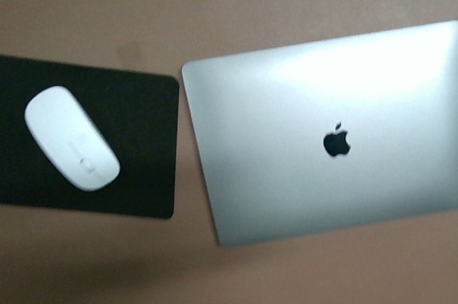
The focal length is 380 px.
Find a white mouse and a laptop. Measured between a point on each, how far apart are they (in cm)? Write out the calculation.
White mouse: pixel (61, 127), depth ≈ 39.1 cm
Laptop: pixel (322, 135), depth ≈ 42.7 cm
Gap across the image ≈ 27.2 cm
Depth gap = 42.7 − 39.1 = 3.6 cm
Total distance = √(gap across the image² + depth gap²) = √(27.2² + 3.6²) = 27.4 cm
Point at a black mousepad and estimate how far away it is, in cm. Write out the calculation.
Pixel: (132, 106)
Edges: (68, 208), (80, 67)
Apparent span = √((80 − 68)² + (208 − 67)²) = 142 px
Real span ≈ 15.7 cm
Distance = focal length × real span / apparent span = 380 × 15.7 / 142 = 42.0 cm
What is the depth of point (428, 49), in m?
0.410
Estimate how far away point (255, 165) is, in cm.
43.1
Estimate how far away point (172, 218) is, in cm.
44.8
